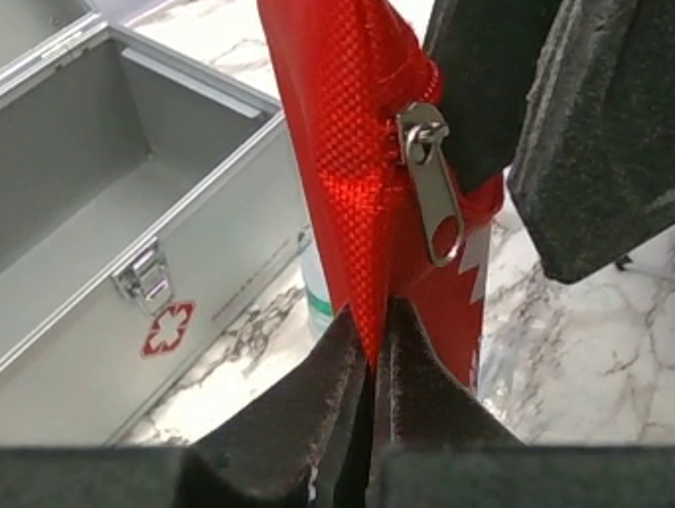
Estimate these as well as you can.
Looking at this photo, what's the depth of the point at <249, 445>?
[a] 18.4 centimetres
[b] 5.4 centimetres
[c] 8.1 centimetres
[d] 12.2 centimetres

[c] 8.1 centimetres

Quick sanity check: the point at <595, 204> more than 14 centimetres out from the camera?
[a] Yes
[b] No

[b] No

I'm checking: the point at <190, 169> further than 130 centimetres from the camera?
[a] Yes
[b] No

[b] No

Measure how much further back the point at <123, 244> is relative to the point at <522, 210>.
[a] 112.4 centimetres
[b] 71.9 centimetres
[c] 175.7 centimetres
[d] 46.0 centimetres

[d] 46.0 centimetres

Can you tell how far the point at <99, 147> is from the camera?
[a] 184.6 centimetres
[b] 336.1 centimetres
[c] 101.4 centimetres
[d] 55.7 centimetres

[d] 55.7 centimetres

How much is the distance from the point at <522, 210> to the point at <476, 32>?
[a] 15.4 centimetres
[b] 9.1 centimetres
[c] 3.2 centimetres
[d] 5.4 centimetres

[d] 5.4 centimetres

